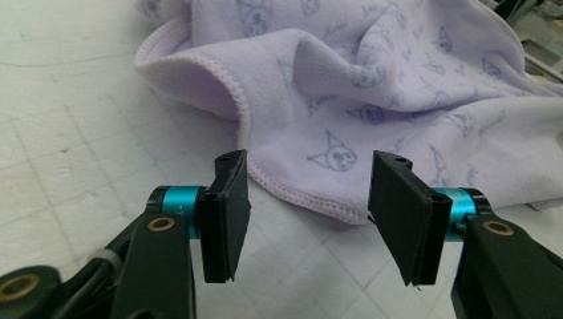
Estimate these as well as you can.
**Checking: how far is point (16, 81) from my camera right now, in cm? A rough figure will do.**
Roughly 13 centimeters.

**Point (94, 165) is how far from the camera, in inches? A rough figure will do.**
Roughly 5 inches.

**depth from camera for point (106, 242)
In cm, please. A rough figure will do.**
Roughly 10 centimeters.

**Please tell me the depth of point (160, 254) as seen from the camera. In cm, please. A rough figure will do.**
Roughly 6 centimeters.

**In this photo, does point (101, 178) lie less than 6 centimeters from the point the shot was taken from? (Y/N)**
N.

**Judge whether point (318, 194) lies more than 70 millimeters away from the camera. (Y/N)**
Y.

